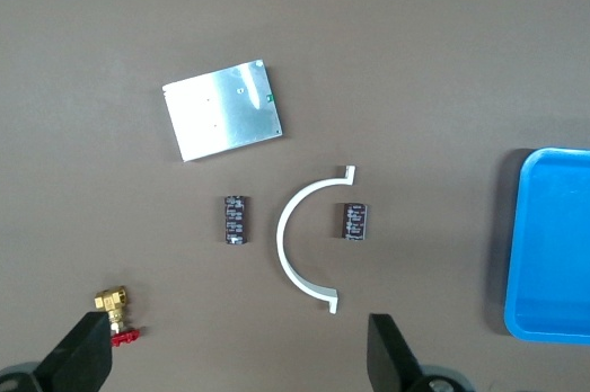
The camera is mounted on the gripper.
Along the line the hand is pointing, how far ahead of the fingertips does the dark electrolytic capacitor at x=355, y=222 lie?
40.5 cm or so.
Which way is the dark electrolytic capacitor at x=355, y=222, left or right of the gripper jaws?
Right, no doubt.
